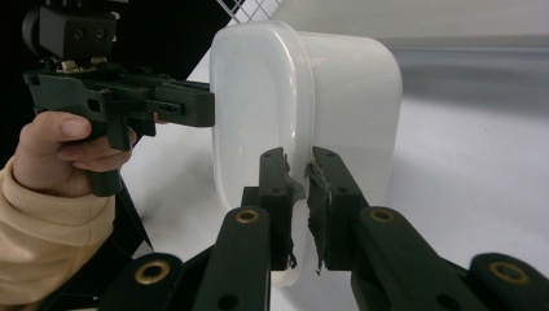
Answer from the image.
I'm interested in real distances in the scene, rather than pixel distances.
measured distance the point at (548, 145) to the point at (264, 40):
15.5 cm
measured distance the point at (168, 183) to the point at (433, 57):
32.7 cm
measured distance the point at (166, 130) to the point at (354, 257):
44.5 cm
distance camera to the point at (354, 257):
7.7 cm
range offset the point at (433, 57) behind the point at (548, 145):
6.9 cm
